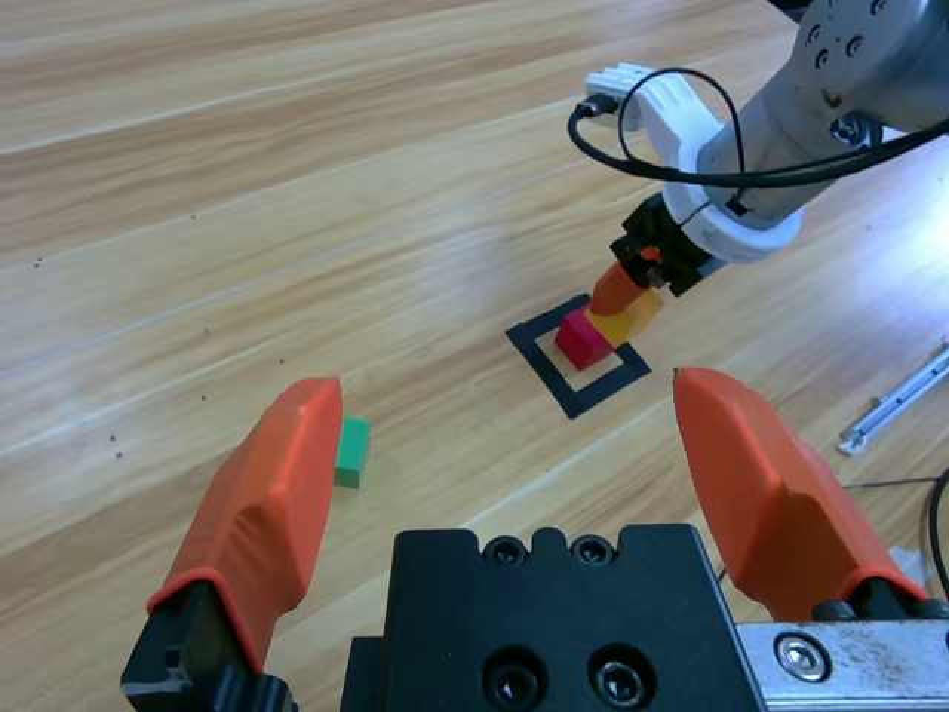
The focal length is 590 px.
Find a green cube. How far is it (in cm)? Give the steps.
Pixel: (353, 441)
Opposite edges: (347, 485), (358, 419)
Size in pixels = √((358 − 347)² + (485 − 419)²) = 67 px
Actual size ≈ 5.0 cm
Distance from the camera = focal length × actual size / size in pixels = 590 × 5.0 / 67 = 44.0 cm
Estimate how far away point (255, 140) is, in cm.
62.1
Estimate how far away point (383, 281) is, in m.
0.552
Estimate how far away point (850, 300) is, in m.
0.635
